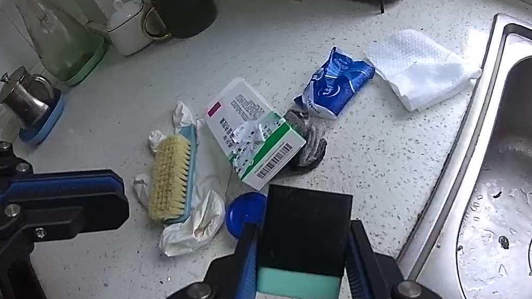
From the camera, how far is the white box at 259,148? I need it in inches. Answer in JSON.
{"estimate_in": 9.8}
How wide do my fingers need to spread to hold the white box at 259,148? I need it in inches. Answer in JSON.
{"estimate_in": 2.3}
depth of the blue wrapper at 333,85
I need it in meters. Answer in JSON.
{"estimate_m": 0.310}
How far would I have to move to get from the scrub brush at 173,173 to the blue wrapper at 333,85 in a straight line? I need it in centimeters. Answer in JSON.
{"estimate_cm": 18.1}
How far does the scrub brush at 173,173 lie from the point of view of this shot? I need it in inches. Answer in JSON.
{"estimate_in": 11.2}
